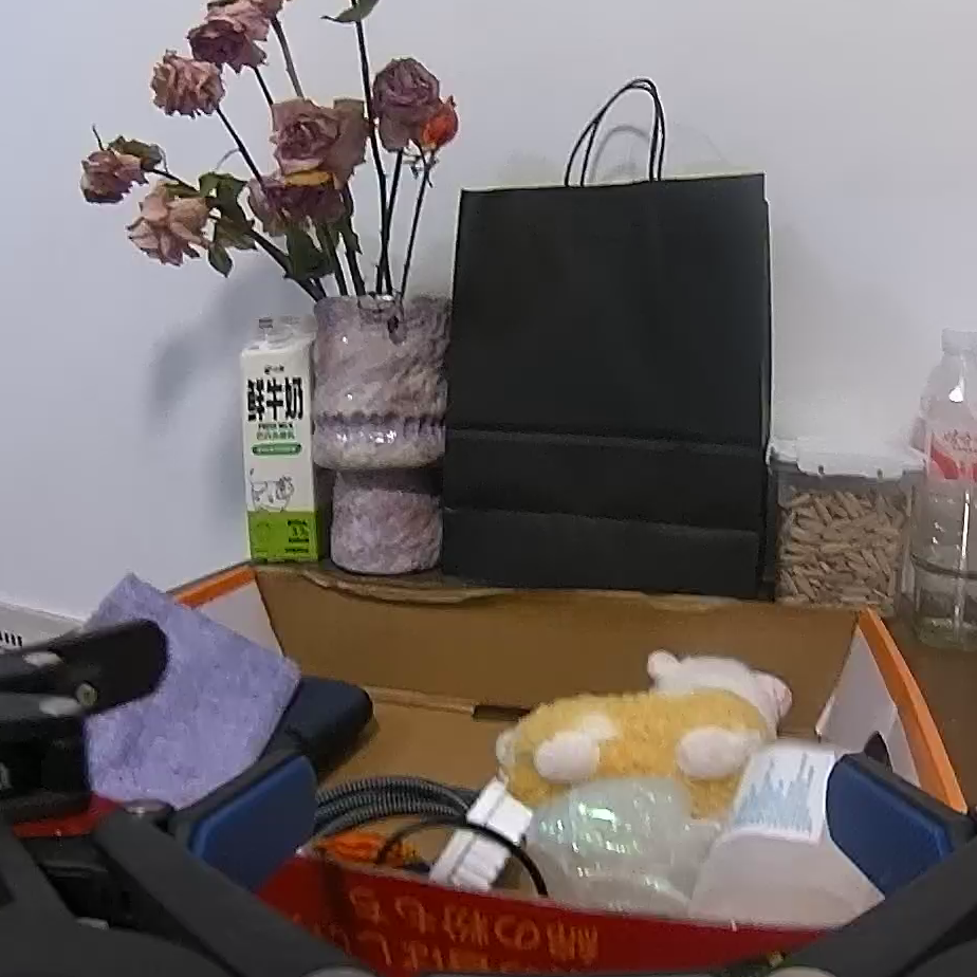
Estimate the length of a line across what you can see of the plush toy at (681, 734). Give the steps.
Physical size ≈ 9.3 cm
Edges: (520, 723), (771, 741)
Size in the image = √((771 - 520)² + (741 - 723)²) = 252 px
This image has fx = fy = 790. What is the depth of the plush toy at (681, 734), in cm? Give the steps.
Distance from the camera = focal length · physical size / size in the image = 790 · 9.3 / 252 = 29.2 cm
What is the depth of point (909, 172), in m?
0.57
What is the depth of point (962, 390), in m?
0.57
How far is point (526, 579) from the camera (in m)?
0.63
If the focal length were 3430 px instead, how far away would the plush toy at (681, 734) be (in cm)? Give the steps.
Distance from the camera = focal length · physical size / size in the image = 3430 · 9.3 / 252 = 126.6 cm
